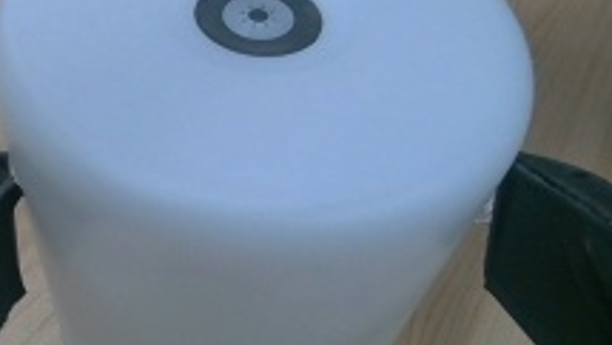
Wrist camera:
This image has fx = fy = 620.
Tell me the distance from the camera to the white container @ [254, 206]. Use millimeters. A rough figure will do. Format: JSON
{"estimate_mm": 62}
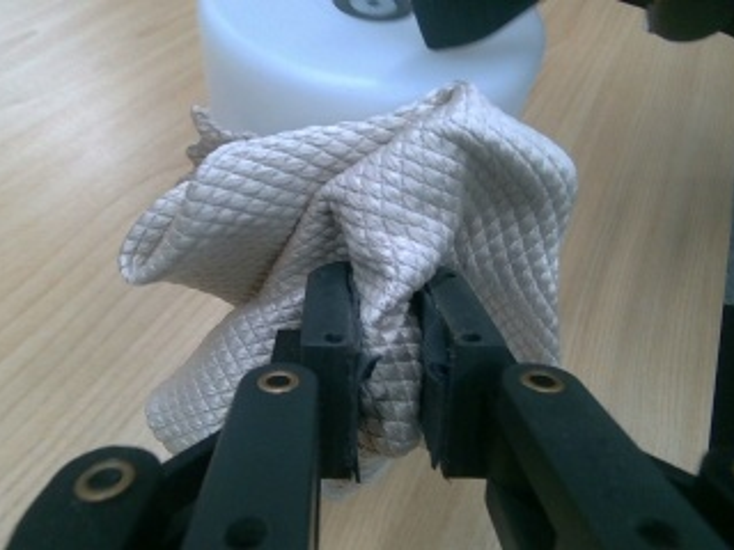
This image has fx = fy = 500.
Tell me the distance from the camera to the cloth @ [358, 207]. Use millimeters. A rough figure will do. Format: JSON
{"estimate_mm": 88}
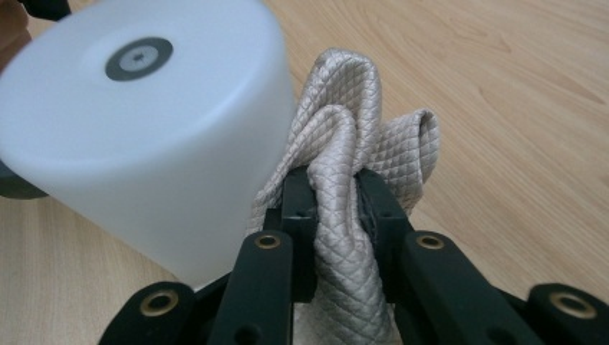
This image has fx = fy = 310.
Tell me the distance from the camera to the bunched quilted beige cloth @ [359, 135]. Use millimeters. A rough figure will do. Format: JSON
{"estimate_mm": 98}
